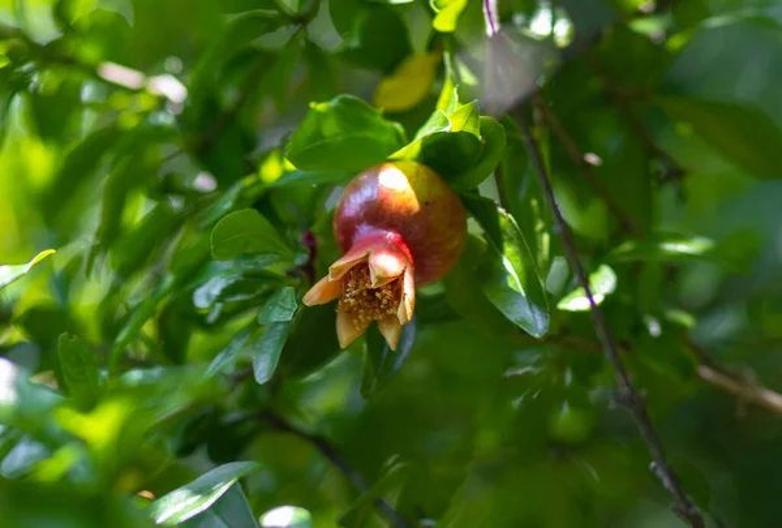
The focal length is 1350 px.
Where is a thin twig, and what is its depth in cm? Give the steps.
Pixel: (585, 166)
Edges: (535, 94), (637, 236)
Span in pixels = sqrt((637 - 535)^2 + (236 - 94)^2) = 175 px
Physical span ≈ 6.9 cm
Depth = focal length * physical span / span in pixels = 1350 * 6.9 / 175 = 53.2 cm
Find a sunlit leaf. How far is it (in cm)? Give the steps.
Pixel: (198, 493)
Edges: (153, 518), (254, 462)
Span in pixels = sqrt((254 - 153)^2 + (518 - 462)^2) = 115 px
Physical span ≈ 3.4 cm
Depth = focal length * physical span / span in pixels = 1350 * 3.4 / 115 = 39.9 cm
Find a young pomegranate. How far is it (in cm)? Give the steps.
Pixel: (390, 247)
Edges: (340, 346), (428, 167)
Span in pixels = sqrt((428 - 340)^2 + (346 - 167)^2) = 199 px
Physical span ≈ 6.2 cm
Depth = focal length * physical span / span in pixels = 1350 * 6.2 / 199 = 42.1 cm
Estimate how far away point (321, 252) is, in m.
0.456
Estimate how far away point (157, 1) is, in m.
0.578
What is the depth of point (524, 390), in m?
0.526
